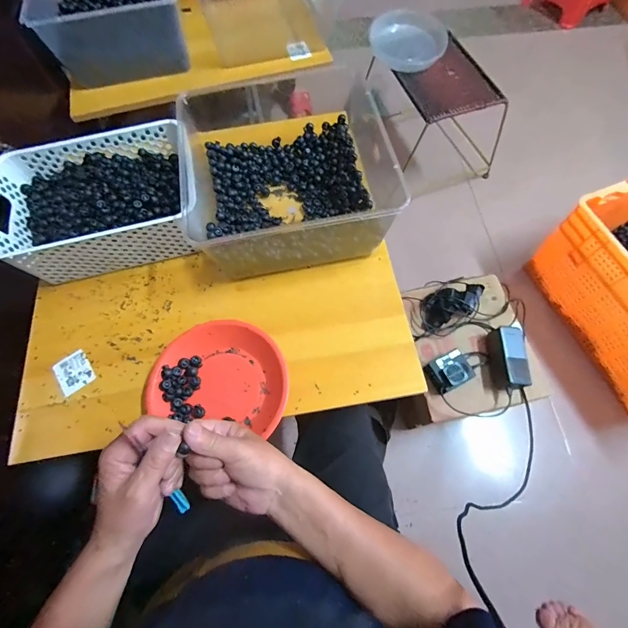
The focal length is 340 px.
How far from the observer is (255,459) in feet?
1.122

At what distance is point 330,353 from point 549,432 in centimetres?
77.9

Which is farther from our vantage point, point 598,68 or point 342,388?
point 598,68

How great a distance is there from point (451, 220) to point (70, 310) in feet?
3.912

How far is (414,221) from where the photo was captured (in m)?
1.280

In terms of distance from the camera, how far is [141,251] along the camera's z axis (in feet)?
1.792

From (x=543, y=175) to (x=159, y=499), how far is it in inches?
94.32

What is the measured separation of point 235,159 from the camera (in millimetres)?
618

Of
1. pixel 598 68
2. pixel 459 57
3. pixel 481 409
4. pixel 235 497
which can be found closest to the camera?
pixel 235 497

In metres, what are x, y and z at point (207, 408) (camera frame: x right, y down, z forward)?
(-0.152, 0.135, 0.488)

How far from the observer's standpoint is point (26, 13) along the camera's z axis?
659mm

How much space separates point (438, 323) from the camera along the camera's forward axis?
79.5 cm

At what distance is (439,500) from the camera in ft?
2.803

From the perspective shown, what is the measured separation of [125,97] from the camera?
30.21 inches

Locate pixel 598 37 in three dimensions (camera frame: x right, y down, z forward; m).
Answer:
(1.334, -1.297, 1.605)

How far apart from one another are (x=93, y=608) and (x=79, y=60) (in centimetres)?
99.7

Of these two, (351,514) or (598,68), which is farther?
(598,68)

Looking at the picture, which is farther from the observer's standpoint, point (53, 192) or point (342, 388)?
point (53, 192)

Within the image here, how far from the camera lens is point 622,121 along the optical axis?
1.646 meters

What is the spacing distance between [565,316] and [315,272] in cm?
87.0

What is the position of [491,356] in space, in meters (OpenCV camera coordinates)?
(0.400, 0.097, 0.771)

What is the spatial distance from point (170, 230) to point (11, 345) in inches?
14.71

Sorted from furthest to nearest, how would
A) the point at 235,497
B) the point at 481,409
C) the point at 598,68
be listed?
the point at 598,68 → the point at 481,409 → the point at 235,497
